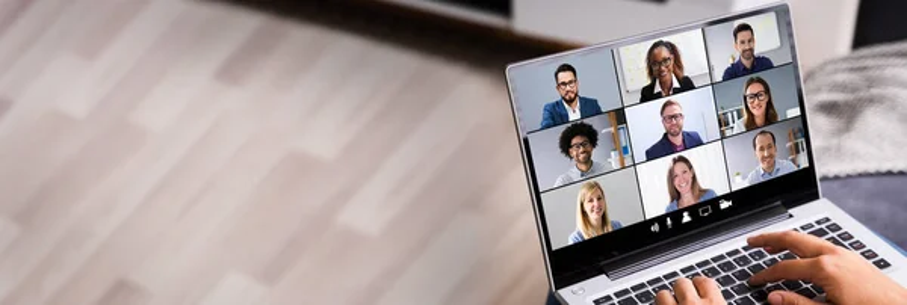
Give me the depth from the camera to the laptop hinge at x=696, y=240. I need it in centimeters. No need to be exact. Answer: 168 centimeters
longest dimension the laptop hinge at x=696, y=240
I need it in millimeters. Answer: 215 millimeters
